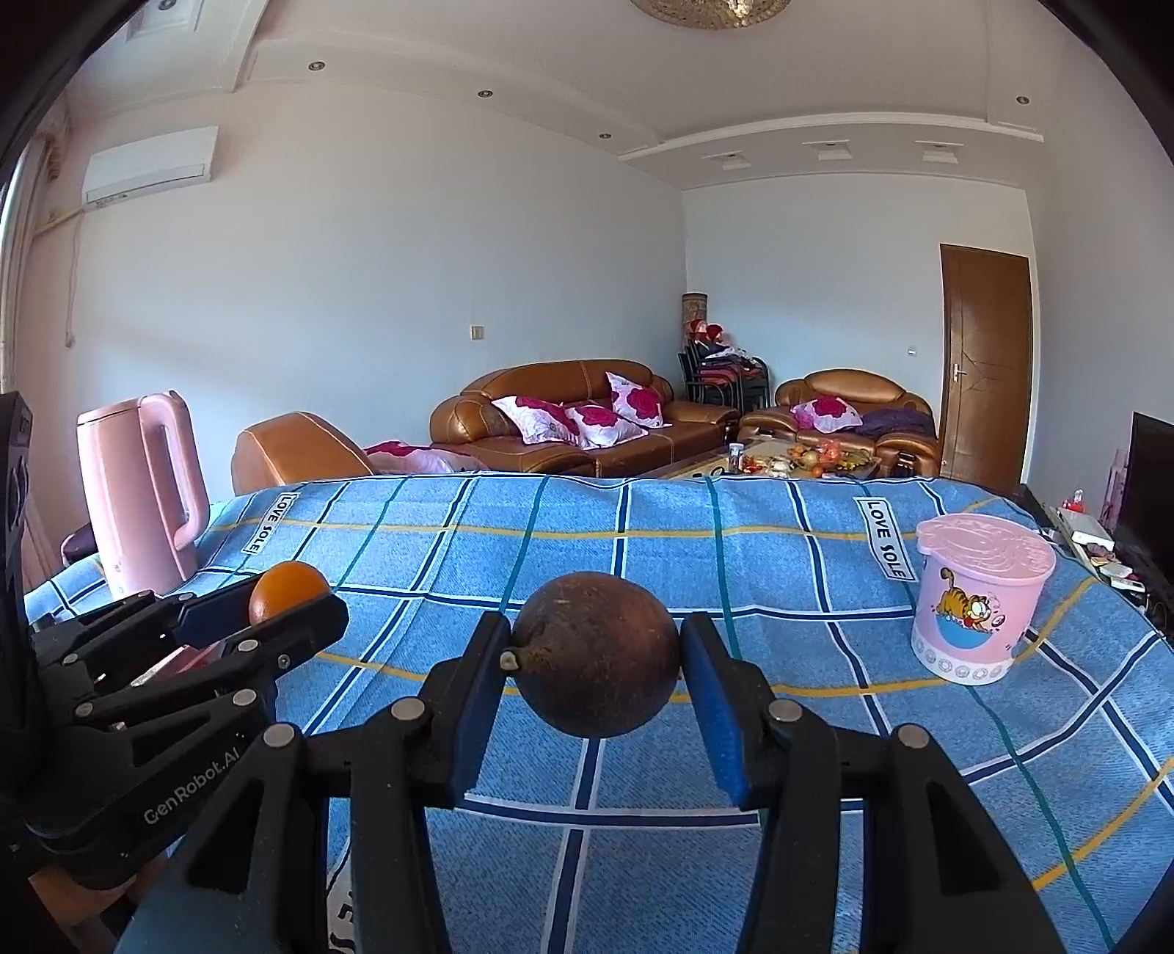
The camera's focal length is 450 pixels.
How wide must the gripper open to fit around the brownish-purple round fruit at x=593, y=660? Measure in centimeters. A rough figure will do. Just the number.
4
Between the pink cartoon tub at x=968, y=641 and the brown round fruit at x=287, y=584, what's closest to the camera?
brown round fruit
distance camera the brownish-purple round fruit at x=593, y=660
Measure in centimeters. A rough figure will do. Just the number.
10
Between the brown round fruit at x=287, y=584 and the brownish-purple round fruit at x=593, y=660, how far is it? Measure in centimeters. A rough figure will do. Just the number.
12
